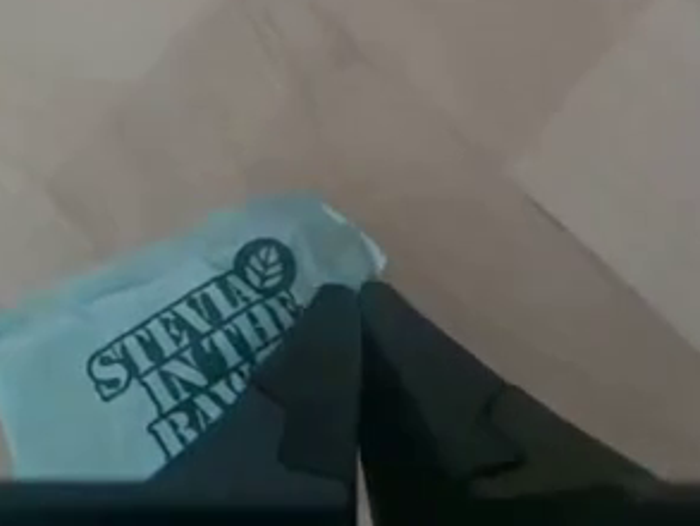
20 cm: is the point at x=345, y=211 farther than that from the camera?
Nope.
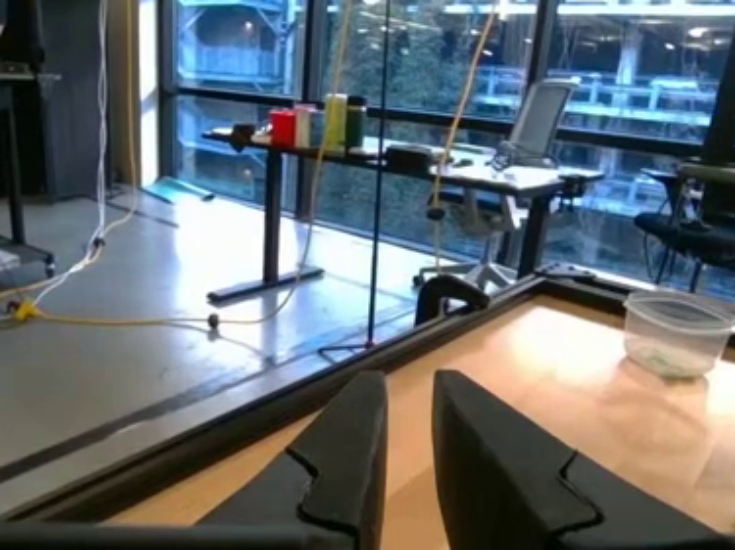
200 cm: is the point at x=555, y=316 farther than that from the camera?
Nope.
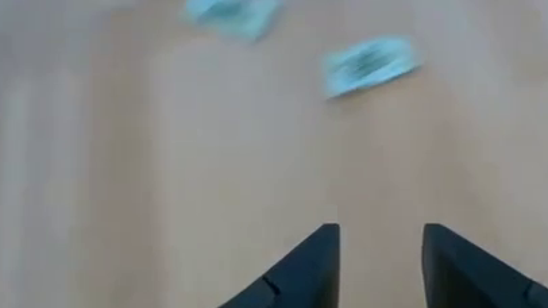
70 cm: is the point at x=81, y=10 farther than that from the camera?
Nope.
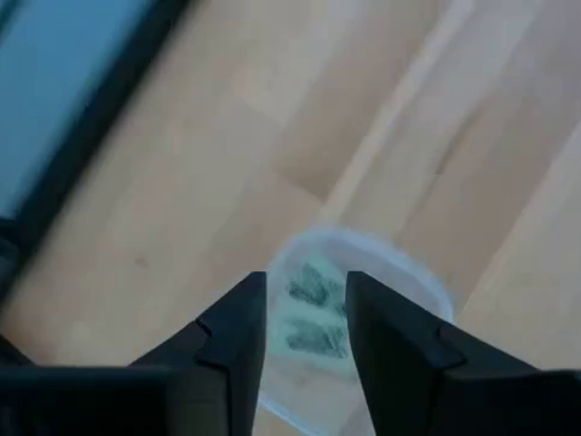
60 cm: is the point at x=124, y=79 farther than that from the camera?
Nope.
